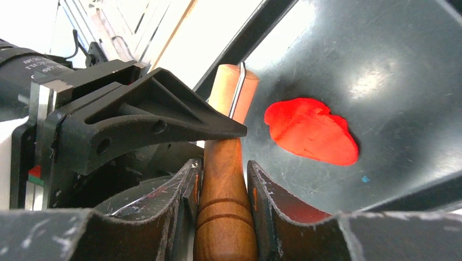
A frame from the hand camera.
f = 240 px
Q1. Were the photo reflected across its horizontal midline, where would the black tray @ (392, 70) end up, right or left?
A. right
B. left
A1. A

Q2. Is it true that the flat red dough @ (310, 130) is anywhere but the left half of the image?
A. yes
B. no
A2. A

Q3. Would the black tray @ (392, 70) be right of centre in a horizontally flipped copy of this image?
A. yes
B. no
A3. B

